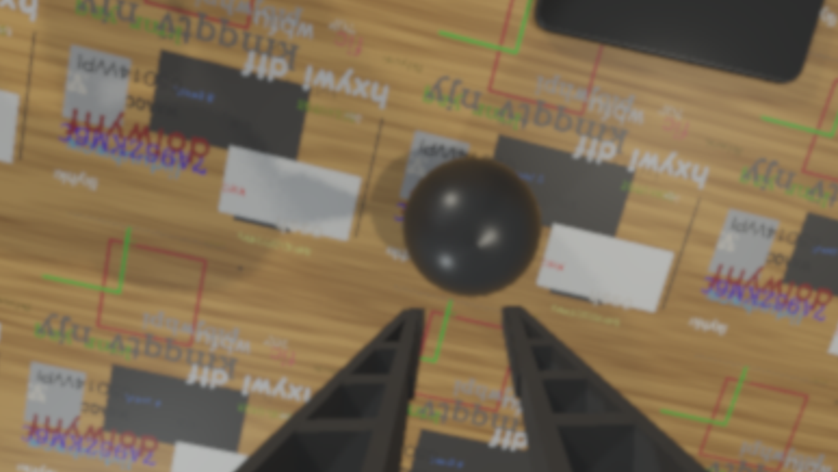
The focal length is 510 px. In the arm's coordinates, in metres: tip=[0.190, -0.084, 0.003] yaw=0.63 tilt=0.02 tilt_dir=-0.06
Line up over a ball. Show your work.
Ball: pixel (470, 226)
Where the gripper would land: (459, 251)
Gap right in the image: about 0.005 m
Gap up in the image: about 0.011 m
Image right, in the arm's axes = (cos(yaw), sin(yaw)) = (cos(0.63), sin(0.63)) = (0.808, 0.589)
Image up, in the arm's axes = (-sin(yaw), cos(yaw)) = (-0.589, 0.808)
Move = gap right * image right + gap up * image up = 0.005 * (0.808, 0.589) + 0.011 * (-0.589, 0.808) = (-0.002, 0.012) m
New position = tip + move = (0.190, -0.084) + (-0.002, 0.012) = (0.188, -0.072) m
Length of the move = sqrt((-0.002)^2 + 0.012^2) = 0.012 m
Already lined up (within 0.02 m)? 0.012 < 0.02, so yes
